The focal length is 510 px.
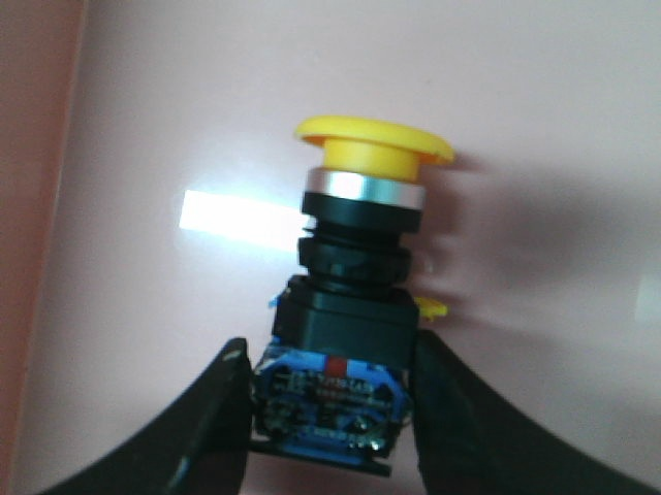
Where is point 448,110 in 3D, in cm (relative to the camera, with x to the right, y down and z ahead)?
(3.4, -3.5, 14.3)

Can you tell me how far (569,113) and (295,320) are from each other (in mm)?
95

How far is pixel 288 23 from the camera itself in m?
0.145

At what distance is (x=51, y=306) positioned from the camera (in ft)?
0.489

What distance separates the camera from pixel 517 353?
143 millimetres

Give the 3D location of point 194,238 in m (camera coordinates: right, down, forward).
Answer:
(-0.038, 0.001, 0.146)

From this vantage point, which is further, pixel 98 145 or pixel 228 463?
pixel 98 145

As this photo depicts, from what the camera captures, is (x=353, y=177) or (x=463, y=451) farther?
(x=353, y=177)

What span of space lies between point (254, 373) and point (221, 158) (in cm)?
6.6

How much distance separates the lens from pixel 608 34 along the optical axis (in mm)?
140

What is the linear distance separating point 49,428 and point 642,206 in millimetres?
180

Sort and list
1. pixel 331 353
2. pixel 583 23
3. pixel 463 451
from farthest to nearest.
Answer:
pixel 583 23 > pixel 331 353 > pixel 463 451

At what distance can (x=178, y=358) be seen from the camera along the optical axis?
148mm

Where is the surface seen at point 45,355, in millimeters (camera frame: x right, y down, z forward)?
(-82, 35, 150)

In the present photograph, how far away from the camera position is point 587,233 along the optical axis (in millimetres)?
141

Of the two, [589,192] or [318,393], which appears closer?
[318,393]

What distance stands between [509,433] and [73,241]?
127mm

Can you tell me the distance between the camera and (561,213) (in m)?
0.141

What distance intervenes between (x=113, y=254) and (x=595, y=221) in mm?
136

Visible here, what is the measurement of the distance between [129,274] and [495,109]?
114 millimetres

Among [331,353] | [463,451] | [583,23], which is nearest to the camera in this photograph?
[463,451]

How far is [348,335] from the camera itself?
10.5 centimetres

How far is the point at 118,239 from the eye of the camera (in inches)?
5.79
